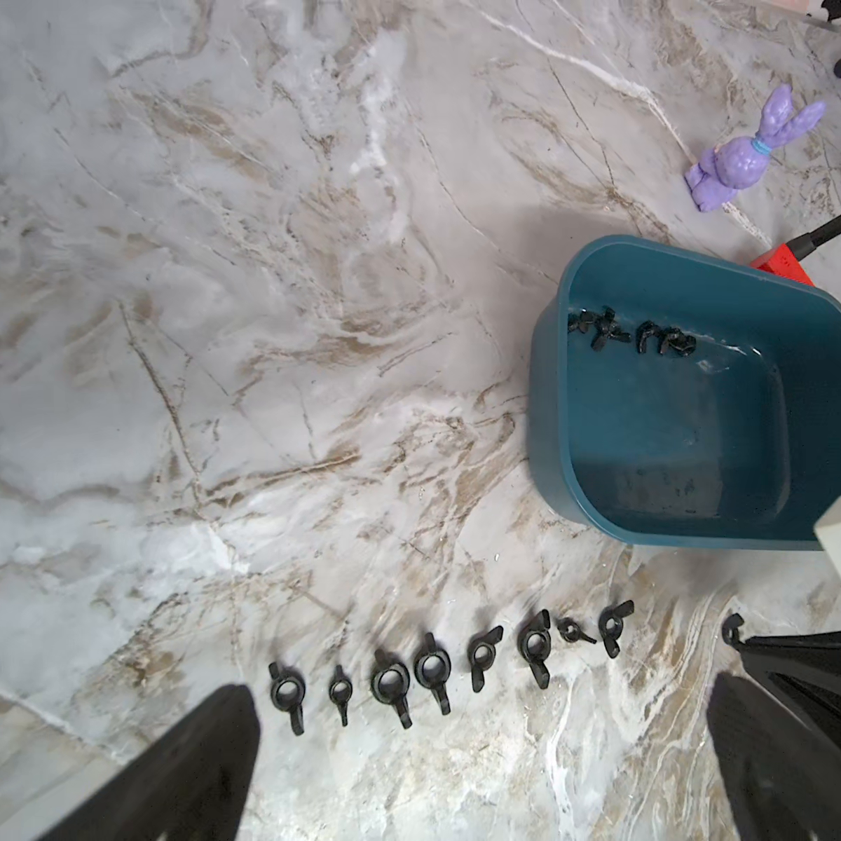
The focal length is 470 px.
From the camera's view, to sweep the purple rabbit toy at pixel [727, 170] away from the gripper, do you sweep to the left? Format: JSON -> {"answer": "no"}
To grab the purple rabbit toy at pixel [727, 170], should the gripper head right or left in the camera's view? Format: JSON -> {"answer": "right"}
